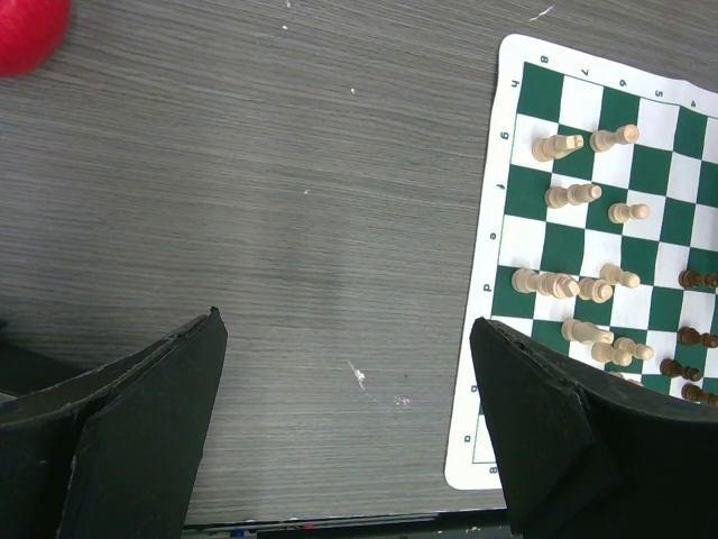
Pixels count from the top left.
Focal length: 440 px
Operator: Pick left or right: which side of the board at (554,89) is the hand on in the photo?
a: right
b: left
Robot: b: left
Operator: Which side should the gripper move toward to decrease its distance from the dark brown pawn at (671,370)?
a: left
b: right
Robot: b: right
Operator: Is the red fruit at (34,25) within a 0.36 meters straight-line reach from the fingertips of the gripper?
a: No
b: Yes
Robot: b: Yes
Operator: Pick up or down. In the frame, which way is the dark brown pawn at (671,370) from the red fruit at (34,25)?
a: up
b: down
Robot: b: down
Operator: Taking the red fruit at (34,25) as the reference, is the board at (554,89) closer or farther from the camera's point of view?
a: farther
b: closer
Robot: a: farther
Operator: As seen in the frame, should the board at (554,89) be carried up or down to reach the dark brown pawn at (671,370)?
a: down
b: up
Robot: a: down
